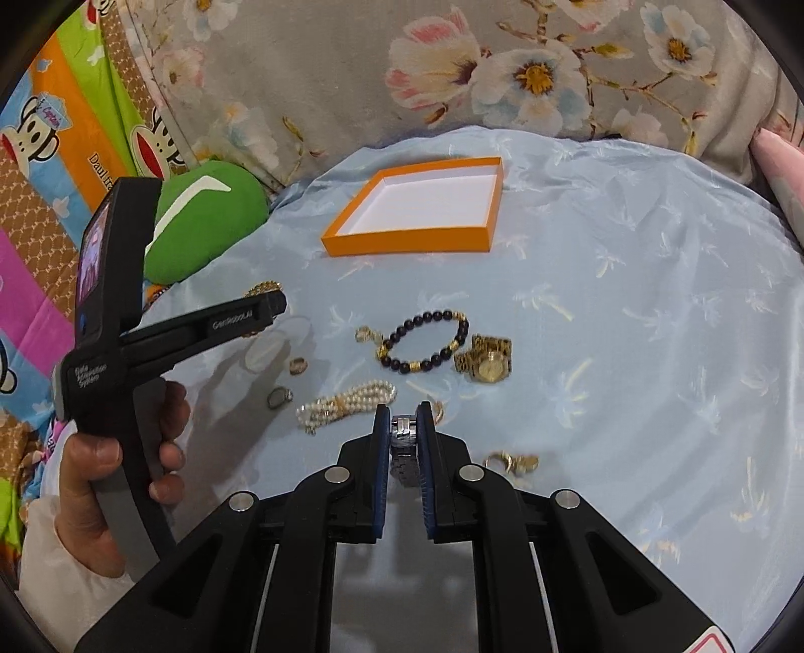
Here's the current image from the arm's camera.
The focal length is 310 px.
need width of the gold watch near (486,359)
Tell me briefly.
Best guess: 38 millimeters.
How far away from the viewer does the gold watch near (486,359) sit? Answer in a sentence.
It's roughly 191 millimeters from the lens.
